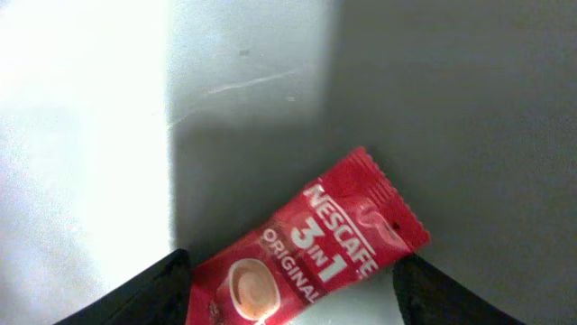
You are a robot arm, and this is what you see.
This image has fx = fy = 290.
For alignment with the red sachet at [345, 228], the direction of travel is right.
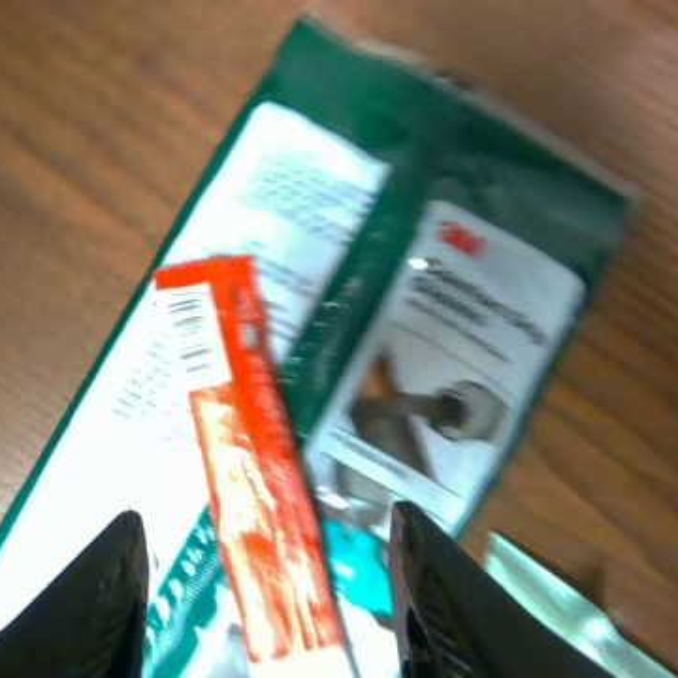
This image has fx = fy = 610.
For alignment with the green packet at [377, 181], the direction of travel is right.
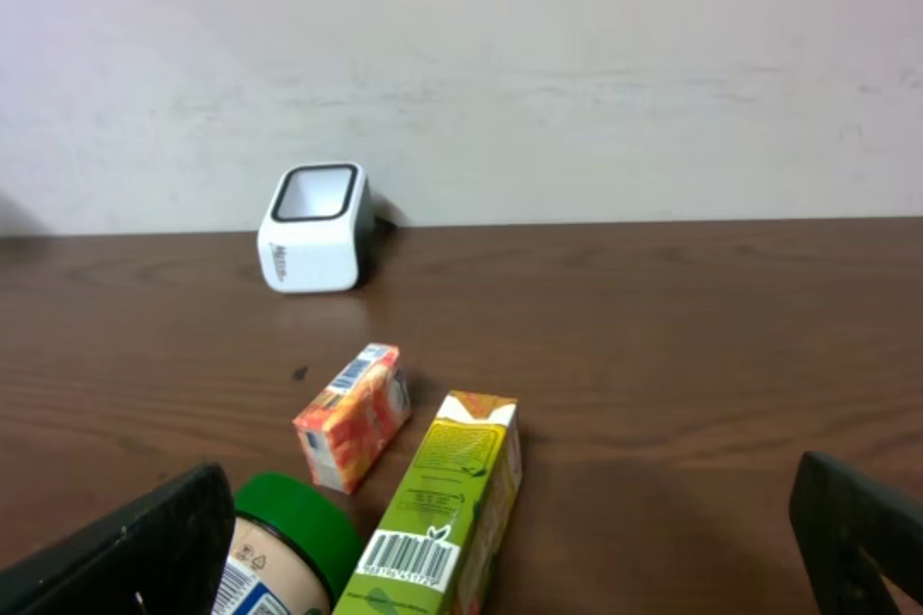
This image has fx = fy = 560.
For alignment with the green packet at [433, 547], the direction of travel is left.
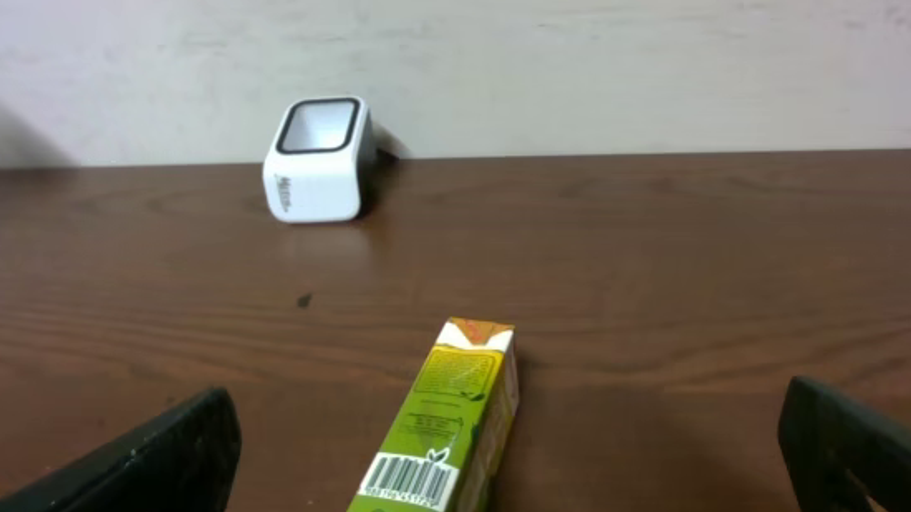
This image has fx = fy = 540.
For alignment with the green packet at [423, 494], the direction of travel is left.
